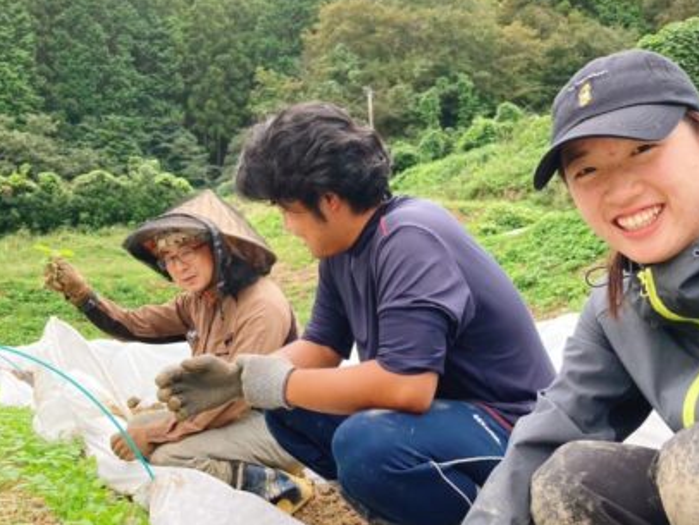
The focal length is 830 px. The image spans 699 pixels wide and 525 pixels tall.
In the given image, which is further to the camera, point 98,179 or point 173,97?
point 173,97

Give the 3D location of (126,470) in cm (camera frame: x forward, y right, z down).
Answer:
(251, -68, 63)

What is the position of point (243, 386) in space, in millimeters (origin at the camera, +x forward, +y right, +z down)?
(2019, -258, 303)

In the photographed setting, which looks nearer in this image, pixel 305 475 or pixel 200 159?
pixel 305 475

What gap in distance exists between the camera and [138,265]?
636 inches

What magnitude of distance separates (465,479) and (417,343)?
342mm

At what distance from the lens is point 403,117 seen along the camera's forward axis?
31083 mm

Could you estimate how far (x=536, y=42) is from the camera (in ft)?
113

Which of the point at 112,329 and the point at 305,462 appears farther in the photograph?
the point at 112,329

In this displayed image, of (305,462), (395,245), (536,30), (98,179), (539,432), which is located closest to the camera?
(539,432)

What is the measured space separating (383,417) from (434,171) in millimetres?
16869

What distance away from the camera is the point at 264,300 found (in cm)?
268

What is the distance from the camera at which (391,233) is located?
191 cm

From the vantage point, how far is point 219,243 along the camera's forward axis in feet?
8.59

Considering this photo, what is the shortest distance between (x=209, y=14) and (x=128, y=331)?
44.6 m

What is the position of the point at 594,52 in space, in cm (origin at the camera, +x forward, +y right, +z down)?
(3340, 991, -848)

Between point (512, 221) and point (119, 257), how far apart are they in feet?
31.6

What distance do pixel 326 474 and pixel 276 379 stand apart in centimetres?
44

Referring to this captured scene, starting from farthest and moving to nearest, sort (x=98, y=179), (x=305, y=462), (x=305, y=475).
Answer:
(x=98, y=179) > (x=305, y=475) > (x=305, y=462)

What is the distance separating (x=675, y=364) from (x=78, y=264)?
15878 mm

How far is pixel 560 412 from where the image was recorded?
1454 millimetres

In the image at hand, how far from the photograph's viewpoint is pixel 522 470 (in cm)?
142

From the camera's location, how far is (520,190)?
13.8m
